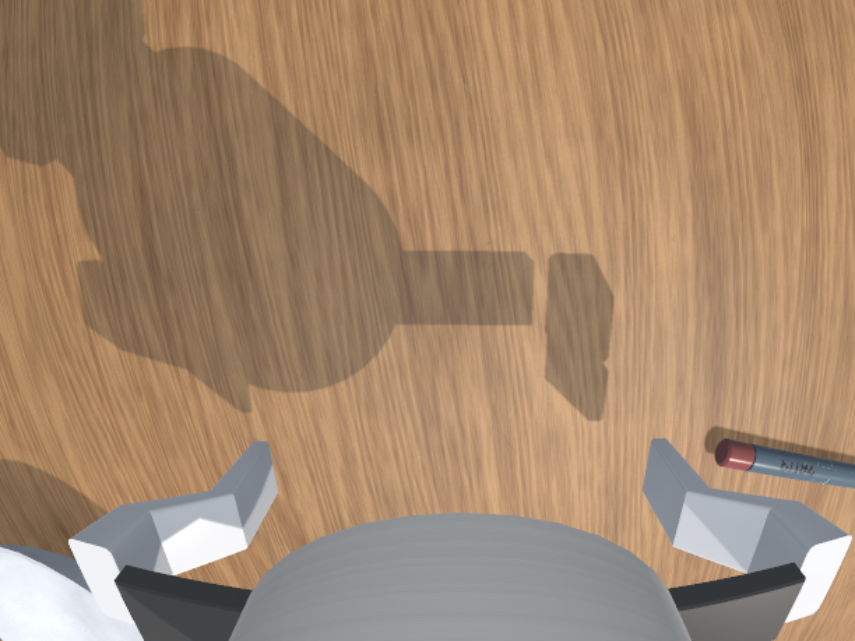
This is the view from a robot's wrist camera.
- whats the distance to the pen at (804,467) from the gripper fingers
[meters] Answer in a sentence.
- The gap between the jaw tips and the pen at (804,467) is about 0.127 m.
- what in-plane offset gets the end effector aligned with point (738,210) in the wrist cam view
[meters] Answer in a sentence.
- Centering the claw on point (738,210) means moving it 0.083 m to the right and 0.072 m up.
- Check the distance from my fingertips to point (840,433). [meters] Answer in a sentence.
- The Euclidean distance from the gripper fingertips to point (840,433) is 0.151 m.
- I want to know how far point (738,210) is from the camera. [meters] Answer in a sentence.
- The depth of point (738,210) is 0.132 m.
